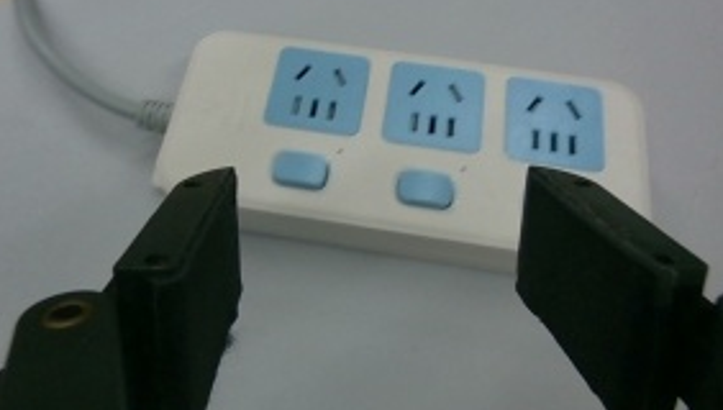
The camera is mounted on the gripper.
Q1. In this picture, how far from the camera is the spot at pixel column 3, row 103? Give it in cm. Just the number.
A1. 22.7

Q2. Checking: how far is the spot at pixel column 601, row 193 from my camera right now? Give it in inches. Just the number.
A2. 3.7

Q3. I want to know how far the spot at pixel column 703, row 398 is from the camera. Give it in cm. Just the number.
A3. 7.3

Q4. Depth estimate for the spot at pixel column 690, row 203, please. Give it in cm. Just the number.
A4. 22.5

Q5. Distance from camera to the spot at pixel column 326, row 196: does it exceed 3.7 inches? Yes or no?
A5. yes

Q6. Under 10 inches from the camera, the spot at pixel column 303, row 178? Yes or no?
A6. yes

